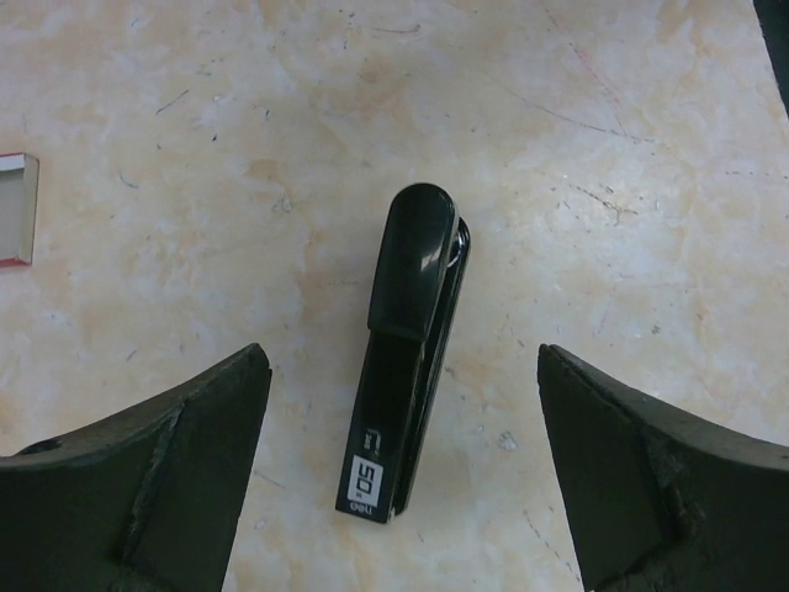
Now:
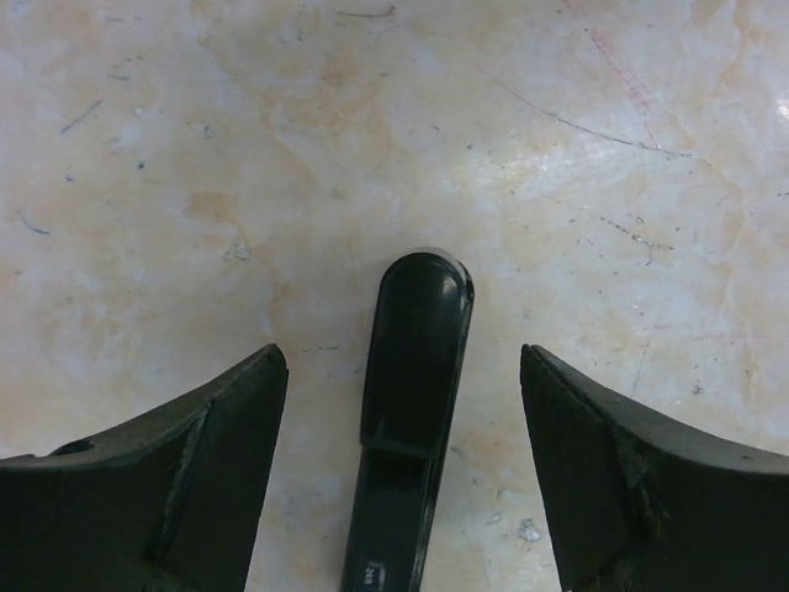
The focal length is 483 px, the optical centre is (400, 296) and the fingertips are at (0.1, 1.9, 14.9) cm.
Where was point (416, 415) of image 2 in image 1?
[411, 303]
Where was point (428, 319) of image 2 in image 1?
[425, 228]
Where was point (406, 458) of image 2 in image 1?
[401, 339]
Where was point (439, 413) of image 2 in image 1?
[428, 301]
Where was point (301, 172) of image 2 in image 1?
[338, 146]
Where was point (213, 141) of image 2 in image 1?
[272, 121]
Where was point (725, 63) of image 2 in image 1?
[683, 71]
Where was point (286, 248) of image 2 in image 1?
[322, 204]
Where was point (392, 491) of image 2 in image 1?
[390, 368]
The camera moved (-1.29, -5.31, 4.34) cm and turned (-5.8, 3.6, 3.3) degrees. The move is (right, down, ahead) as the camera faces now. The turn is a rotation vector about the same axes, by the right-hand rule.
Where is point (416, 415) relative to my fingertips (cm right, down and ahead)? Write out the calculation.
In image 1: (411, 303)
Lens distortion: small
Without the rotation = (411, 303) rotated by (5.8, -3.6, -3.3) degrees = (380, 254)
Shift in y = 254 − 415 = -161 px
Pixels from centre = 254 − 296 = -42 px
Depth = (focal length × move down − pixels from centre × move ahead) ÷ shift = (483 × (-5.31) − (-42) × 4.34) ÷ (-161) = (-2564.73 − (-182.28)) ÷ (-161) = -2382.45 ÷ (-161) = 14.8 cm
Right of the camera = (x − centre x) × depth ÷ focal length = (416 − 400) × 14.8 ÷ 483 = 0.5 cm
Down from the camera = (y − centre y) × depth ÷ focal length = (415 − 296) × 14.8 ÷ 483 = 3.6 cm
From the fingertips = (right, down, depth) − fingertips = (0.5, 3.6, 14.8) − (0.1, 1.9, 14.9) = (0.4, 1.7, -0.1) cm
Between the fingers? maybe
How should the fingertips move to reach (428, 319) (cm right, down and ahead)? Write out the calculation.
In image 1: (425, 228)
Lens distortion: small
Without the rotation = (425, 228) rotated by (5.8, -3.6, -3.3) degrees = (389, 177)
Shift in y = 177 − 319 = -142 px
Pixels from centre = 177 − 296 = -119 px
Depth = (focal length × move down − pixels from centre × move ahead) ÷ shift = (483 × (-5.31) − (-119) × 4.34) ÷ (-142) = (-2564.73 − (-516.46)) ÷ (-142) = -2048.27 ÷ (-142) = 14.4 cm
Right of the camera = (x − centre x) × depth ÷ focal length = (428 − 400) × 14.4 ÷ 483 = 0.8 cm
Down from the camera = (y − centre y) × depth ÷ focal length = (319 − 296) × 14.4 ÷ 483 = 0.7 cm
From the fingertips = (right, down, depth) − fingertips = (0.8, 0.7, 14.4) − (0.1, 1.9, 14.9) = (0.7, -1.2, -0.5) cm
Between the fingers? maybe
